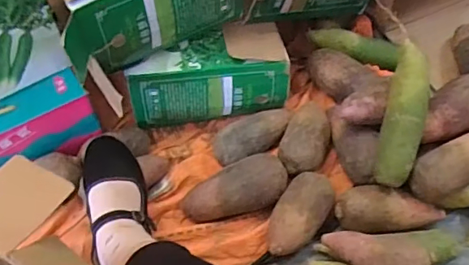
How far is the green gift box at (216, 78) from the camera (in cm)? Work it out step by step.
Opposite edges: (128, 88), (289, 63)
Physical span ≈ 28.0 cm
Span in pixels = √((289 - 128)² + (88 - 63)²) = 163 px
Focal length ≈ 490 px
Depth = focal length · physical span / span in pixels = 490 · 28.0 / 163 = 84.2 cm
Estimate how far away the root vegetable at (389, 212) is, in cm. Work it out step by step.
Opposite edges: (334, 209), (444, 210)
Physical span ≈ 16.3 cm
Span in pixels = √((444 - 334)² + (210 - 209)²) = 110 px
Depth = focal length · physical span / span in pixels = 490 · 16.3 / 110 = 72.6 cm
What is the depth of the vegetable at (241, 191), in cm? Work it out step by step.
Opposite edges: (182, 209), (286, 169)
Physical span ≈ 17.2 cm
Span in pixels = √((286 - 182)² + (209 - 169)²) = 111 px
Depth = focal length · physical span / span in pixels = 490 · 17.2 / 111 = 75.9 cm
